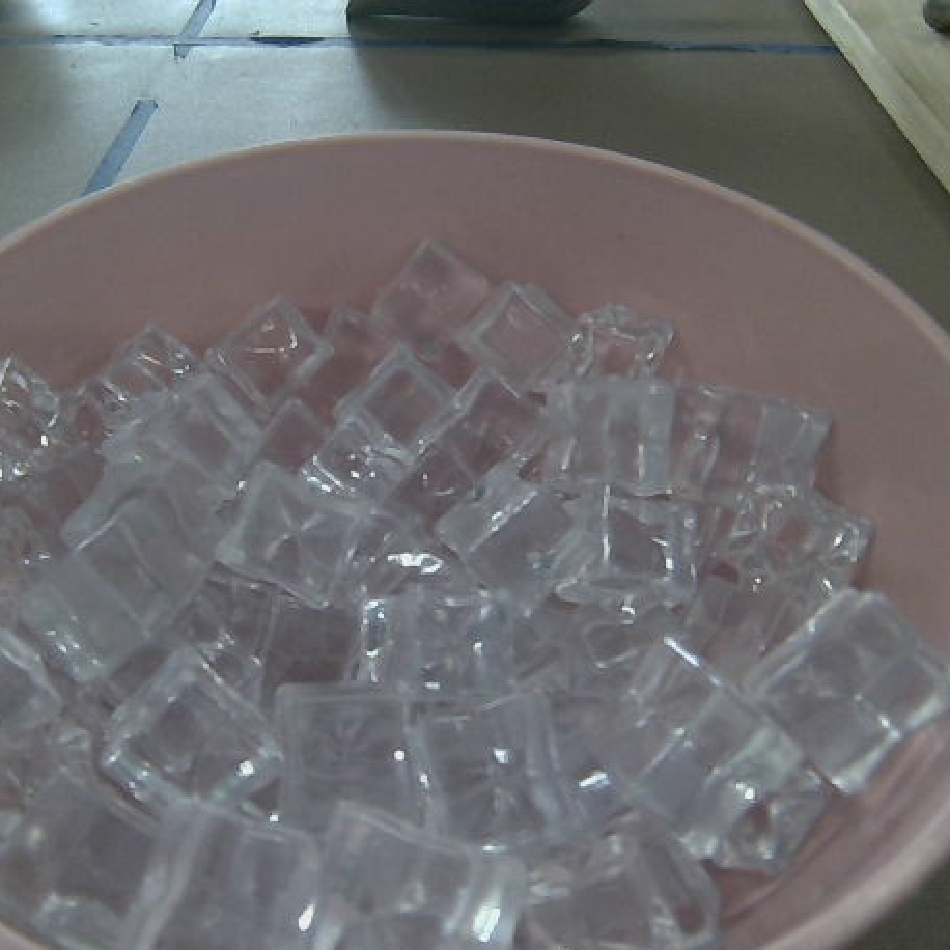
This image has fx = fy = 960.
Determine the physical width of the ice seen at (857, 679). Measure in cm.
2.5
